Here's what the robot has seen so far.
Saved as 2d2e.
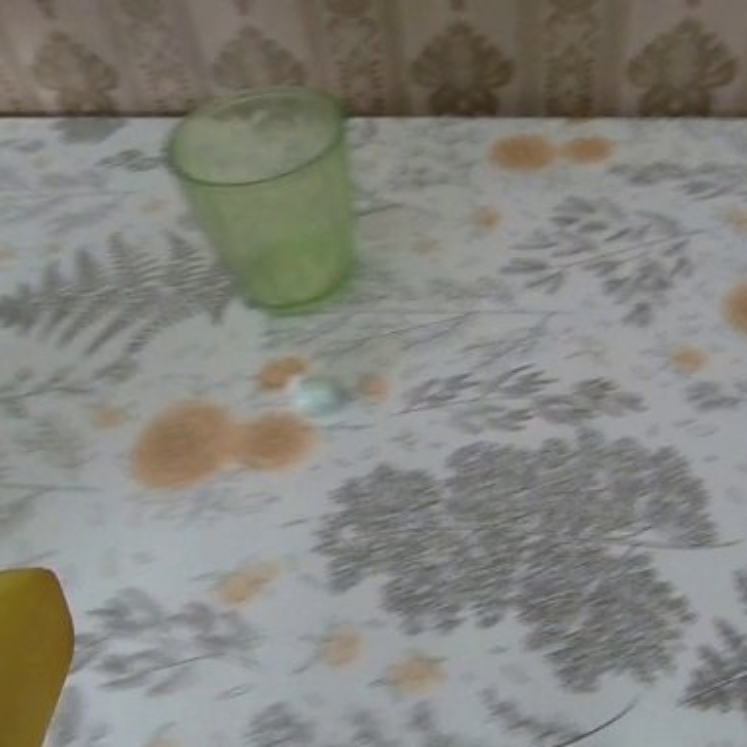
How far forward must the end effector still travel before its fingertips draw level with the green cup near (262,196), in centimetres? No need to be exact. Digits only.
25
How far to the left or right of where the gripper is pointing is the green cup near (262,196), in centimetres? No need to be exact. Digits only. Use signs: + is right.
-7
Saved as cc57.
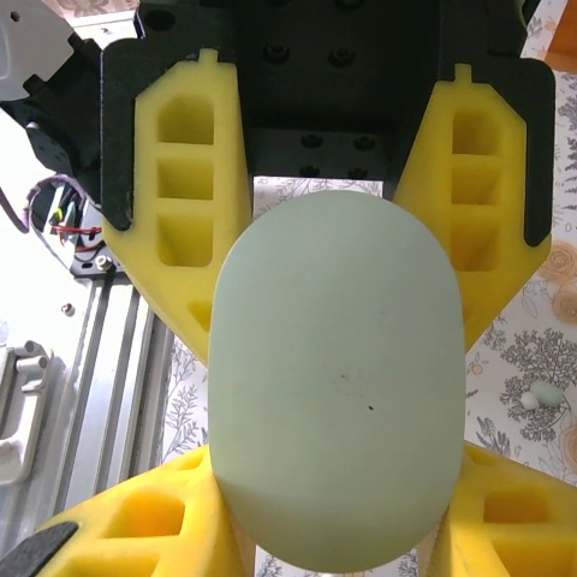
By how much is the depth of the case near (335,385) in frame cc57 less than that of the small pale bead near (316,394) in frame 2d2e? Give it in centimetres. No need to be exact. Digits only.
27
